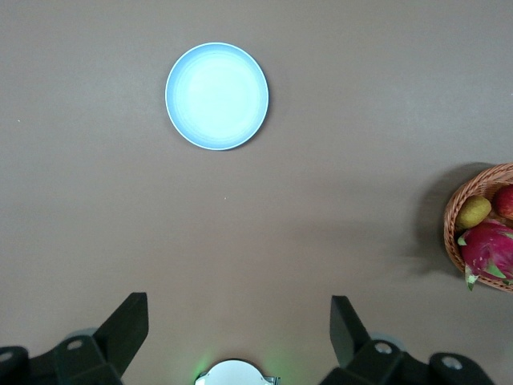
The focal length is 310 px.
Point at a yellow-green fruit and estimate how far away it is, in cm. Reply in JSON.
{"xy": [476, 208], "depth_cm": 58.0}
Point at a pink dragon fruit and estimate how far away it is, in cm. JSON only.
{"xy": [486, 244], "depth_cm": 54.8}
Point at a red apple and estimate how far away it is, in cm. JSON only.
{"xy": [499, 198], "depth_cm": 60.2}
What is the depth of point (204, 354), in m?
0.732
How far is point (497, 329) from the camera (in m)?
0.704
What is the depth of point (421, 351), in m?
0.719
